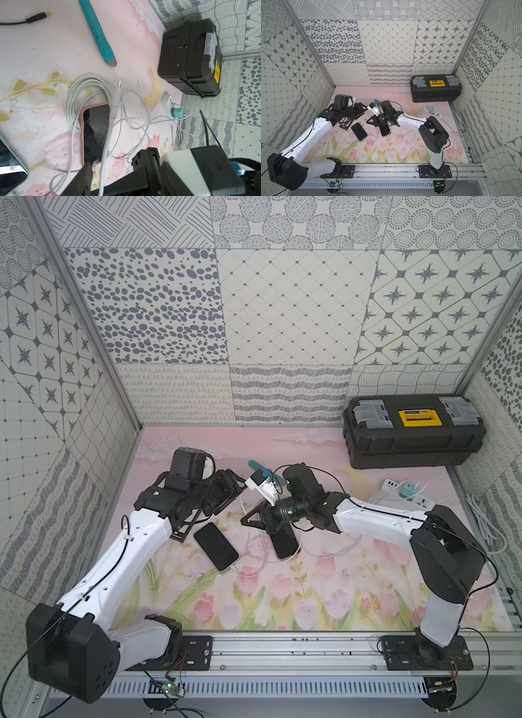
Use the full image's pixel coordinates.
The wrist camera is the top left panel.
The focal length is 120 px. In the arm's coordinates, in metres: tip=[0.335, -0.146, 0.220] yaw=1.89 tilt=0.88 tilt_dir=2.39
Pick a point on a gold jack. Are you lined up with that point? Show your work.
Gold jack: at (37, 17)
Where the gripper would land if it went straight down: (48, 121)
Offset right in the picture: about -0.010 m
Offset up in the picture: about 0.175 m
Picture right, in the arm's axes = (cos(yaw), sin(yaw)) = (cos(1.89), sin(1.89)) = (-0.314, 0.949)
Picture up, in the arm's axes = (-sin(yaw), cos(yaw)) = (-0.949, -0.314)
Move = offset right * picture right + offset up * picture up = -0.010 * (-0.314, 0.949) + 0.175 * (-0.949, -0.314) = (-0.163, -0.064) m
Target = tip + move = (0.335, -0.146) + (-0.163, -0.064) = (0.172, -0.210) m
Distance to move = sqrt((-0.163)^2 + (-0.064)^2) = 0.175 m
Lined up (within 0.02 m)? 0.175 >= 0.02, so no
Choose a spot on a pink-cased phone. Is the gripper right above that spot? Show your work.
Pink-cased phone: at (96, 129)
Where the gripper would land if it went straight down: (48, 121)
Offset right in the picture: about 0.088 m
Offset up in the picture: about -0.029 m
Picture right, in the arm's axes = (cos(yaw), sin(yaw)) = (cos(1.89), sin(1.89)) = (-0.314, 0.949)
Picture up, in the arm's axes = (-sin(yaw), cos(yaw)) = (-0.949, -0.314)
Move = offset right * picture right + offset up * picture up = 0.088 * (-0.314, 0.949) + (-0.029) * (-0.949, -0.314) = (0.000, 0.093) m
Target = tip + move = (0.335, -0.146) + (0.000, 0.093) = (0.335, -0.053) m
Distance to move = sqrt(0.000^2 + 0.093^2) = 0.093 m
Lined up (within 0.02 m)? 0.093 >= 0.02, so no
